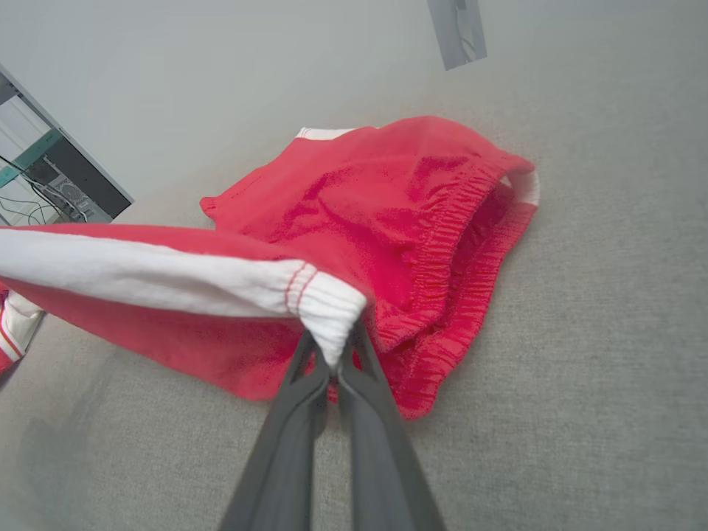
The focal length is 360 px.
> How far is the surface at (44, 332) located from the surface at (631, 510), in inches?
21.2 in.
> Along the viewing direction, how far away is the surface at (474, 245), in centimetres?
19.0 cm.
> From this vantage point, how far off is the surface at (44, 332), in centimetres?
39.5 cm.
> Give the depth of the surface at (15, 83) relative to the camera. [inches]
34.6 in.
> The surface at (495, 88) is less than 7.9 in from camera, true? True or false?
False.
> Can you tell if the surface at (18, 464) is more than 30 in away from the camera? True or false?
False.
